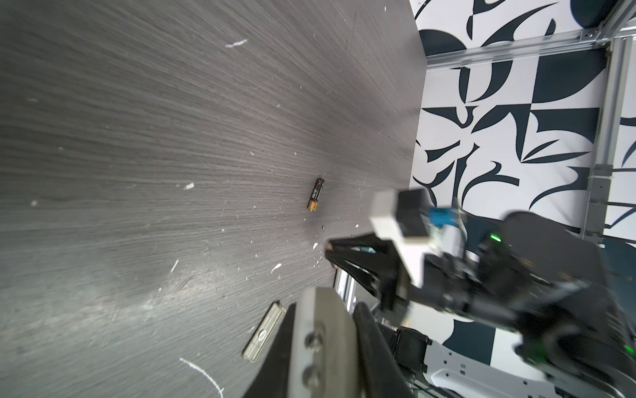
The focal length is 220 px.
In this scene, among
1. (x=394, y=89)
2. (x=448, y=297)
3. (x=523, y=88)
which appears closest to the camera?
(x=448, y=297)

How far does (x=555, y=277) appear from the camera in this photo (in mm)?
151

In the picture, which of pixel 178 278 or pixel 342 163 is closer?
pixel 178 278

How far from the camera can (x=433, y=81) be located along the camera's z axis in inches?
31.10

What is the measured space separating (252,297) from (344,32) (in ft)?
1.116

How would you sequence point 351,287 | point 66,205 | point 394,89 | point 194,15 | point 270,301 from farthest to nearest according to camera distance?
point 394,89 → point 351,287 → point 270,301 → point 194,15 → point 66,205

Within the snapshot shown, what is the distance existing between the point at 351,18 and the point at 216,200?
1.011 feet

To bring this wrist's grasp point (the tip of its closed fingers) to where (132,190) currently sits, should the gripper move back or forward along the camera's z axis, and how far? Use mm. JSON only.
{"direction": "forward", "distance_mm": 48}

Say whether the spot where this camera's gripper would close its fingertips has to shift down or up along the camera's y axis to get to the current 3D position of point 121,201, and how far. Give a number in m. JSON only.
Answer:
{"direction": "up", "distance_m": 0.044}

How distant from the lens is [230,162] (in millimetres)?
196

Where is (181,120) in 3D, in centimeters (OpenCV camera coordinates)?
(-10.4, -4.7, 16.0)

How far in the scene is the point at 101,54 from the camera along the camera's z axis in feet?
0.405

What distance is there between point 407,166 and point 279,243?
1.828 ft

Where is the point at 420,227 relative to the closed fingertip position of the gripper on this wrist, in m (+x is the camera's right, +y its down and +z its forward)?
(0.075, -0.024, 0.080)

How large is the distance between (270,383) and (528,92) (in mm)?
905

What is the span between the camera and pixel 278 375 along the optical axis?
0.184 ft

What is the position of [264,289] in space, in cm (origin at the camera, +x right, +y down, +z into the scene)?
(-6.9, 10.5, 25.1)

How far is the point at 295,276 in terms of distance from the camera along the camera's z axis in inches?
11.65

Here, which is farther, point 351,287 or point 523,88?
point 523,88

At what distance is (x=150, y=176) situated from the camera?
0.489 ft

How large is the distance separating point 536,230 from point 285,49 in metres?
0.269

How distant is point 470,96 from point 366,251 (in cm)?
72.4

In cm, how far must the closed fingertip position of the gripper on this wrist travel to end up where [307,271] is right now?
23.1

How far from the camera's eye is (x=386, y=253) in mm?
249

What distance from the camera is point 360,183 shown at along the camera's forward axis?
1.399ft

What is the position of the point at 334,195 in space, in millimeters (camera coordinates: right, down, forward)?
(13, 8, 350)

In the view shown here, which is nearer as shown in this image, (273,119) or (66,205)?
(66,205)
